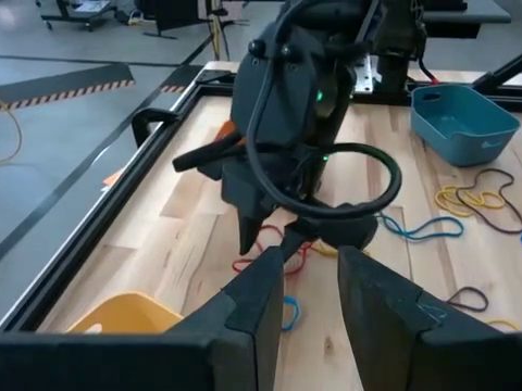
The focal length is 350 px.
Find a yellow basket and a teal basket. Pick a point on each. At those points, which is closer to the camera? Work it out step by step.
Yellow basket: pixel (129, 314), depth ≈ 30.0 cm
Teal basket: pixel (451, 110), depth ≈ 59.6 cm
Comparison: 30.0 < 59.6
Closer: yellow basket
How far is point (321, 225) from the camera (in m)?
0.30
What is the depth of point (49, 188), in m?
1.86
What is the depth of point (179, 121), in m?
0.61
